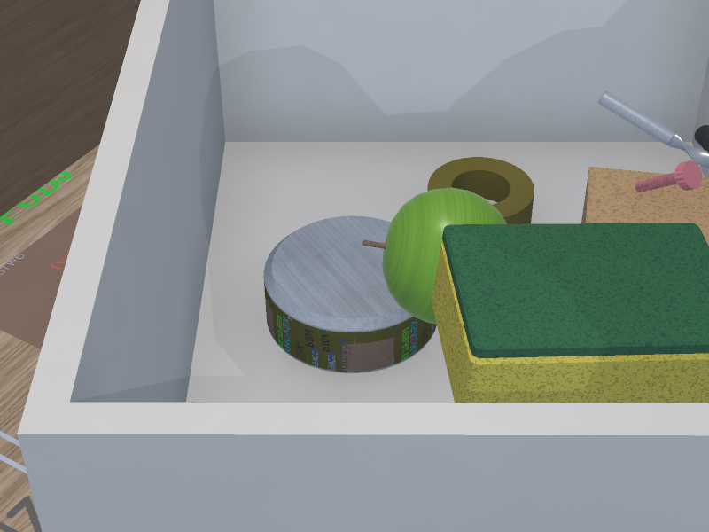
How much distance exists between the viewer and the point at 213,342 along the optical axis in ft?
2.03

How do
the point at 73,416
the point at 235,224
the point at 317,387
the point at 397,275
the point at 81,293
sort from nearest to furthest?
1. the point at 73,416
2. the point at 81,293
3. the point at 397,275
4. the point at 317,387
5. the point at 235,224

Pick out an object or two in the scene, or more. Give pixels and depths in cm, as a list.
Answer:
- bolt (681, 176): 52.4 cm

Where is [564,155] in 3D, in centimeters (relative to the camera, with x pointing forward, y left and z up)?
(74.0, -12.3, 6.4)

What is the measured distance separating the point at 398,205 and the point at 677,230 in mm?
254

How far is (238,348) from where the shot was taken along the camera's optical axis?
24.23 inches

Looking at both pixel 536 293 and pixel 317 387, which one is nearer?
pixel 536 293

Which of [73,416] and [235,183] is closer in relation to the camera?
[73,416]

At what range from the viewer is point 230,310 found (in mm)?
637

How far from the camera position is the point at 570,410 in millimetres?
353

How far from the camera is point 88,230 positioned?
16.39 inches

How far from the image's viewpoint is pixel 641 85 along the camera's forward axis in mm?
725

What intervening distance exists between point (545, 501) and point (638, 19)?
40.4 centimetres

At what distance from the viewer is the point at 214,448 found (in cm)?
35.0

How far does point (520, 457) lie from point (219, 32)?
0.42 meters

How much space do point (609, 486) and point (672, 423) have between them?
2.6 cm

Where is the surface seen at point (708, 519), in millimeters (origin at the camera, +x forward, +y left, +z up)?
(368, -103, -73)

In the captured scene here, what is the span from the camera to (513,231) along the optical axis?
1.510ft
